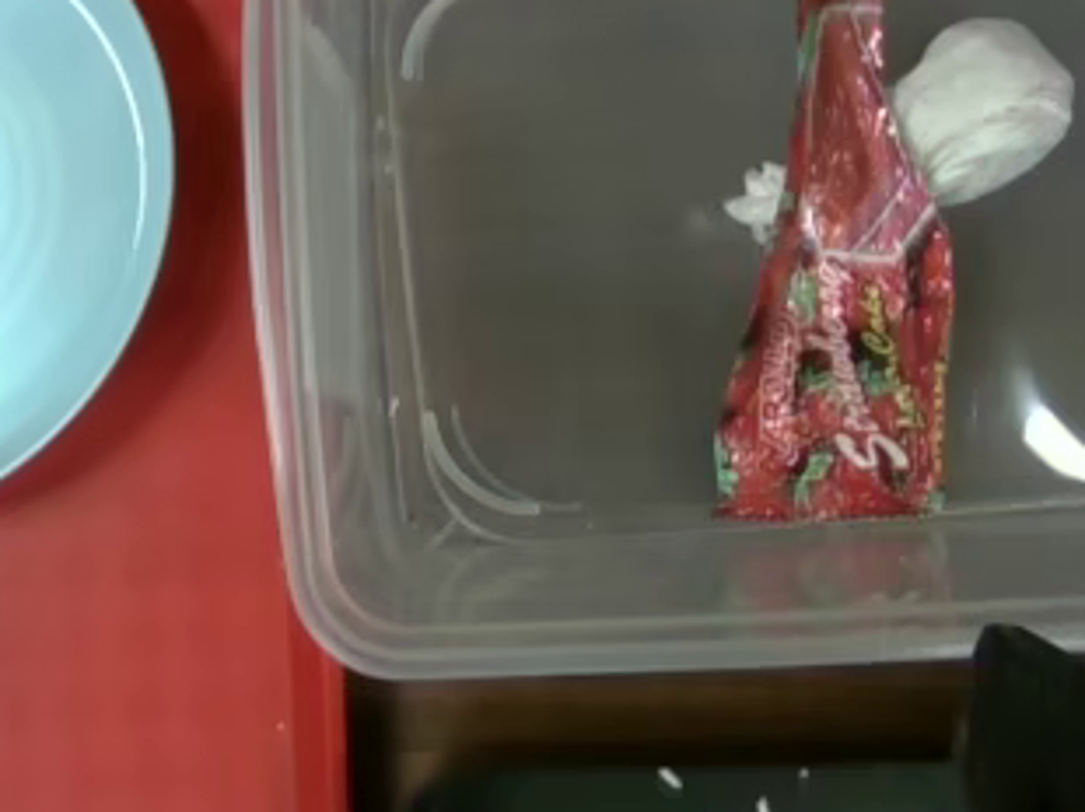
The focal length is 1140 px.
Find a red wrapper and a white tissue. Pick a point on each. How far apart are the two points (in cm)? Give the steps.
Red wrapper: pixel (838, 299), depth ≈ 26.6 cm
White tissue: pixel (985, 106), depth ≈ 26.8 cm
Offset across the image ≈ 5.8 cm
Depth offset = 26.8 - 26.6 = 0.2 cm
Total distance = √(offset across the image² + depth offset²) = √(5.8² + 0.2²) = 5.8 cm
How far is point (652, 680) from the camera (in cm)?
28.7
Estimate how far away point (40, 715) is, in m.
0.293
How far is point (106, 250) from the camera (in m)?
0.306
